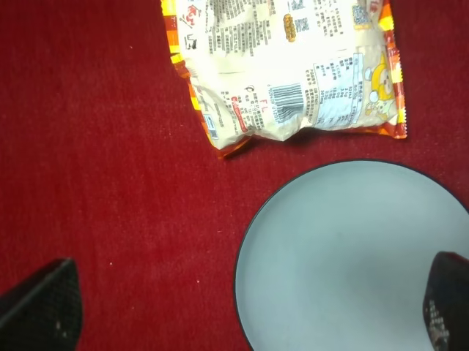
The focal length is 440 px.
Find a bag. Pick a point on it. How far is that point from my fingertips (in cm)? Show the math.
Where the fingertips would meet: pixel (250, 286), depth ≈ 12.4 cm
Bag: pixel (294, 66), depth ≈ 35.0 cm
Ahead = object depth − fingertip depth = 35.0 − 12.4 = 22.6 cm
Right of the fingertips ≈ 4.0 cm
Down from the fingertips ≈ -11.8 cm
Total distance = √(ahead² + right² + down²) = √(22.6² + 4.0² + (-11.8)²) = 25.8 cm
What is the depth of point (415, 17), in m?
0.404
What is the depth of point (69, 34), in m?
0.415
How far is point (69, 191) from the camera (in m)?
0.418
